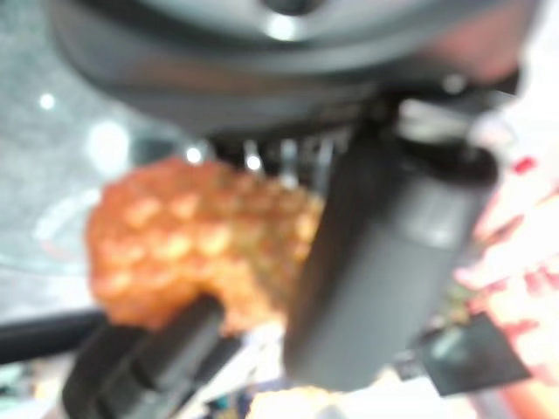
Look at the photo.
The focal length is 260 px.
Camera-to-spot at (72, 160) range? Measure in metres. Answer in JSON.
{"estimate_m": 0.293}
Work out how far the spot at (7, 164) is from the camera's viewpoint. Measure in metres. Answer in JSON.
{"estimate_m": 0.275}
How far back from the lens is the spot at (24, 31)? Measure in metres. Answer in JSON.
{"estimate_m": 0.201}
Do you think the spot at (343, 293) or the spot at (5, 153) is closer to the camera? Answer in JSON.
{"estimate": "spot at (343, 293)"}
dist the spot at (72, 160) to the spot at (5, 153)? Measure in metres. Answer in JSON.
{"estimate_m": 0.057}
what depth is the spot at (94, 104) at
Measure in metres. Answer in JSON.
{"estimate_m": 0.265}
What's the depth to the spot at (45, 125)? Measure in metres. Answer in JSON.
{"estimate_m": 0.263}
